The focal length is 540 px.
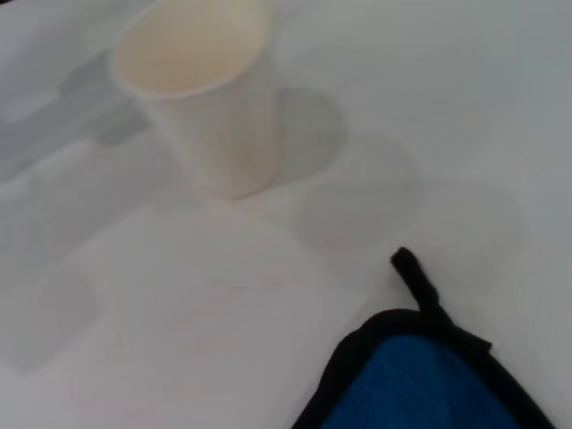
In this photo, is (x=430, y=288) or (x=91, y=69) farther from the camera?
(x=91, y=69)

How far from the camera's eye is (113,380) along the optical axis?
24.3 cm

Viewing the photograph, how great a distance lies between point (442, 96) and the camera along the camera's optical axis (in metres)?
0.31

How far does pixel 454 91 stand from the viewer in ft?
1.01

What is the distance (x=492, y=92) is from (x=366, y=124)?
71 mm

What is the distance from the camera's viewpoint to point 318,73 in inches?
13.34

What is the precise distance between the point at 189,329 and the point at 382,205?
4.38 inches

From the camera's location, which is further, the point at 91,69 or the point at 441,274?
the point at 91,69

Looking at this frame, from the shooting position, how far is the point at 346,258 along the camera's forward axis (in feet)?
0.84

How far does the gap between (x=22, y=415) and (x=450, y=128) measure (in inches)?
9.87

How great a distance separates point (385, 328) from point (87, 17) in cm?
33.7

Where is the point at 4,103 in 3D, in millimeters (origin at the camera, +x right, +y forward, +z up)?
(-197, 374, 77)

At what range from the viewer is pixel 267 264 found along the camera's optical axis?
0.865 feet

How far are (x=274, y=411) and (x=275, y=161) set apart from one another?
0.13 metres

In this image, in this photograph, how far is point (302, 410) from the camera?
0.22m

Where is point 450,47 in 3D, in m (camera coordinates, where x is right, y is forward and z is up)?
(0.095, 0.328, 0.101)

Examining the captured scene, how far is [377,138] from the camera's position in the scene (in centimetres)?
29.6

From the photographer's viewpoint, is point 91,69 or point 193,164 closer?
point 193,164

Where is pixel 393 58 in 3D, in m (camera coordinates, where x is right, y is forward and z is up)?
(0.062, 0.331, 0.096)

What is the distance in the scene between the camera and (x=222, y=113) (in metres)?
0.23

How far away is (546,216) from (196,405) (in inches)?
7.08
